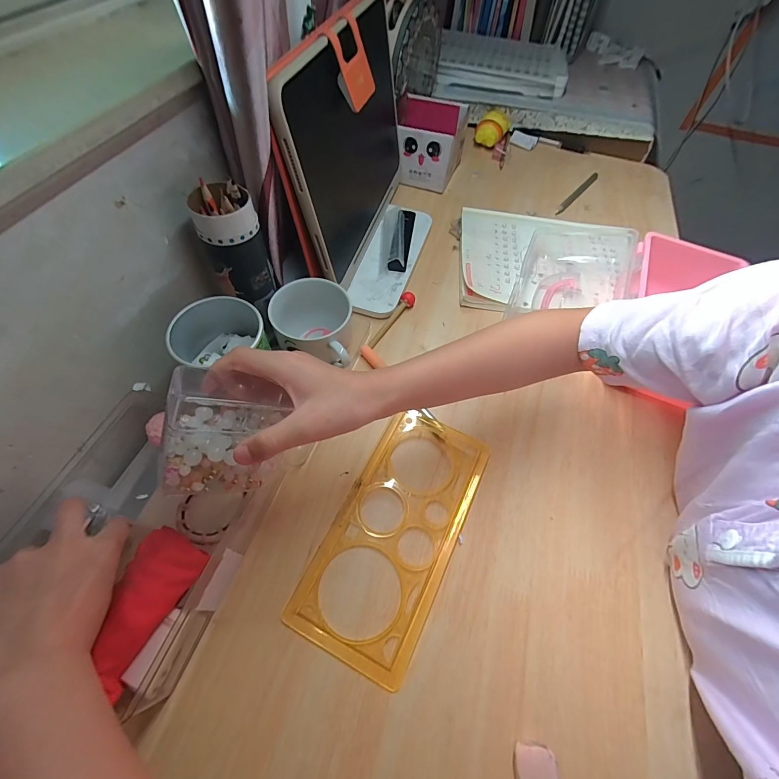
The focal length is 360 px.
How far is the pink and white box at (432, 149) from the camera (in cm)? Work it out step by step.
Endpoints: (432, 98), (432, 192)
Actual span ~ 14.8 cm
Apparent span = 192 - 98 = 94 px
Depth = focal length * actual span / apparent span = 360 * 14.8 / 94 = 56.7 cm
